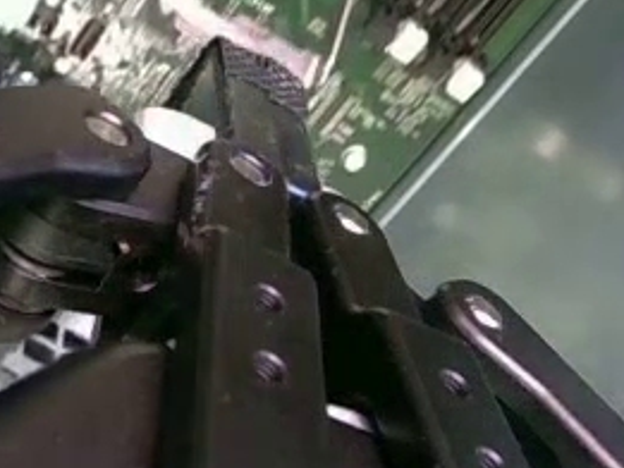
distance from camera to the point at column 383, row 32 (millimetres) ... 258
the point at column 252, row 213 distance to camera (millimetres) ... 120
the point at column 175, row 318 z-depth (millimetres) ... 97
